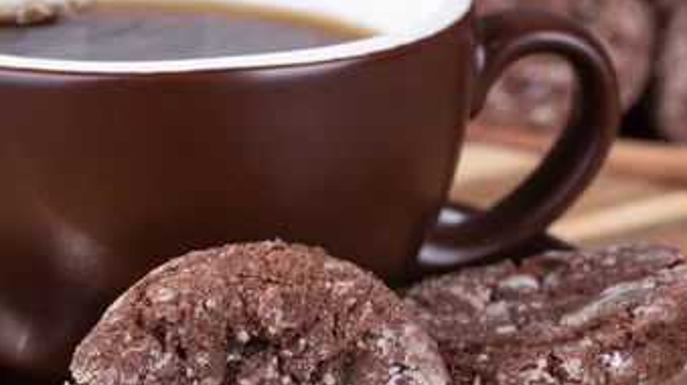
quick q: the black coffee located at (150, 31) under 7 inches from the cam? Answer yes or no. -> no
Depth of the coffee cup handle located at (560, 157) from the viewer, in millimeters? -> Maybe 405 millimeters.
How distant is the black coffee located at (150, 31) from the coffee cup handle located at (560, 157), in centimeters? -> About 7.5 centimeters apart.
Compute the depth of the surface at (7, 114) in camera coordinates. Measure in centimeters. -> Its depth is about 33.8 centimeters.
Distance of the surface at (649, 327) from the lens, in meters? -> Approximately 0.340 meters.
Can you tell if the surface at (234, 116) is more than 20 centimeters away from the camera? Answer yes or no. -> yes
